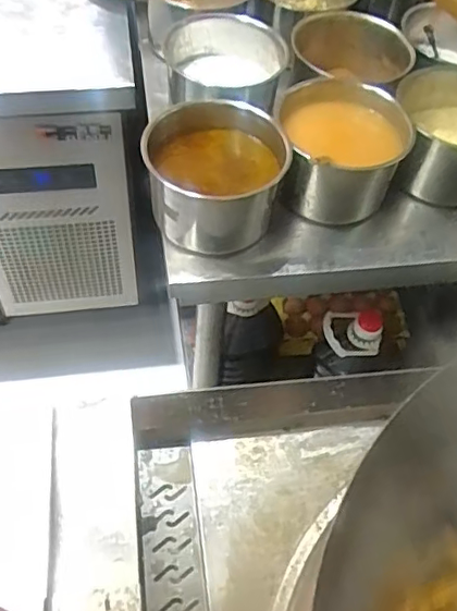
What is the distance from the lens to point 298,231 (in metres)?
0.85

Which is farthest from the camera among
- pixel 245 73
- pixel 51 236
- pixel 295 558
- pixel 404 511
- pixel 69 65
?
pixel 51 236

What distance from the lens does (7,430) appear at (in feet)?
4.83

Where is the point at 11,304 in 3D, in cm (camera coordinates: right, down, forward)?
(-47.4, -0.3, 135.0)

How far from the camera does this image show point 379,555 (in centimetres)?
42.9

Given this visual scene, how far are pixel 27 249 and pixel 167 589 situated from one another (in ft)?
2.70

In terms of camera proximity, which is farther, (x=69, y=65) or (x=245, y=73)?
(x=69, y=65)

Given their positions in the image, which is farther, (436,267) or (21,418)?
(21,418)

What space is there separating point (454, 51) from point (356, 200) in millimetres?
423

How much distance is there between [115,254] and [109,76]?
411 millimetres

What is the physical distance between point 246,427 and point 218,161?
1.103 feet

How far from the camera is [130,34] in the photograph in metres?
1.00

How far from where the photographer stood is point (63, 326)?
1618mm

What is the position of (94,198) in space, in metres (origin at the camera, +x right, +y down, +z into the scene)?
(-0.251, -0.199, 1.144)

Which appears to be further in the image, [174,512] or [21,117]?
[21,117]

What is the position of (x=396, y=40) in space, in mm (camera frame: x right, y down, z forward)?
(251, -395, 904)

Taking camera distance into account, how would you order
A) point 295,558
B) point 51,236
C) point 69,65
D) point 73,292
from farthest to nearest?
1. point 73,292
2. point 51,236
3. point 69,65
4. point 295,558

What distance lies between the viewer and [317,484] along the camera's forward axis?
0.65 meters

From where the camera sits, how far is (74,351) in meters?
1.67

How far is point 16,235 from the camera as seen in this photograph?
1199mm

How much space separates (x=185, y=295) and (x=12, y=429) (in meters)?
0.88

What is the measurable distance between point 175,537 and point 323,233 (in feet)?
1.40

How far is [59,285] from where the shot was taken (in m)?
1.34
